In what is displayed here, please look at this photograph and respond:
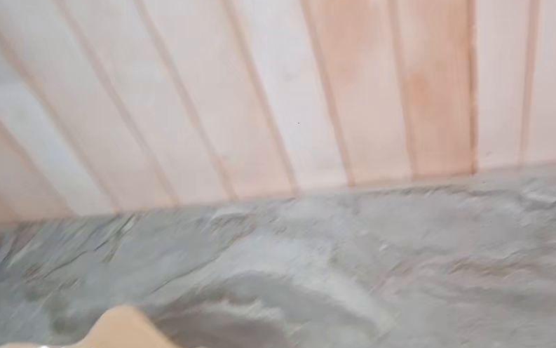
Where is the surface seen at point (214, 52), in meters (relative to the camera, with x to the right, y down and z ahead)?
(-0.050, -0.099, 0.477)

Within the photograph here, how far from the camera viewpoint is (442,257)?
404 millimetres

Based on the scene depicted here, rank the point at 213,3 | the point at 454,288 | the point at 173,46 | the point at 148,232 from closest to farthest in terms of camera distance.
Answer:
the point at 454,288 < the point at 213,3 < the point at 173,46 < the point at 148,232

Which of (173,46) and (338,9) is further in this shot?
(173,46)

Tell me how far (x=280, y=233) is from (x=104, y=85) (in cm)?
21.5

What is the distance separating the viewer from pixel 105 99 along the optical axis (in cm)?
54.8

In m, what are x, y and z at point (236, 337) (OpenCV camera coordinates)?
(-0.035, 0.135, 0.423)

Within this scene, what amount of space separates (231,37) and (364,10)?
124 millimetres

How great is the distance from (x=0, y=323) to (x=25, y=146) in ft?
0.60

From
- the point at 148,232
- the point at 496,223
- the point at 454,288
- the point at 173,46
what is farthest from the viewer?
the point at 148,232

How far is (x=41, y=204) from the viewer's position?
0.67 metres

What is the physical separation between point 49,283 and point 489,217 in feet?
1.52

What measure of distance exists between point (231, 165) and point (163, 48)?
0.400ft

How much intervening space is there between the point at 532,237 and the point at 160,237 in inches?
15.48

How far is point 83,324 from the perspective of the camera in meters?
0.50

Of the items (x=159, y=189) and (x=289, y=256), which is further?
(x=159, y=189)

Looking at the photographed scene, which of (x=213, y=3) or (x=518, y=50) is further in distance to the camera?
(x=213, y=3)

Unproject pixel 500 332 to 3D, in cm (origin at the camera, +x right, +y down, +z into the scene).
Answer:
(17.3, 11.5, 33.0)

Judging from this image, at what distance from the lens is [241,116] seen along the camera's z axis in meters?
0.51

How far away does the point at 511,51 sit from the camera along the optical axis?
1.270ft

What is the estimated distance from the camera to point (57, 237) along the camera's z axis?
0.63 metres

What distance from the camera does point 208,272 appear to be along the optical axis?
49.4 centimetres

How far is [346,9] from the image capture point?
41.4 cm
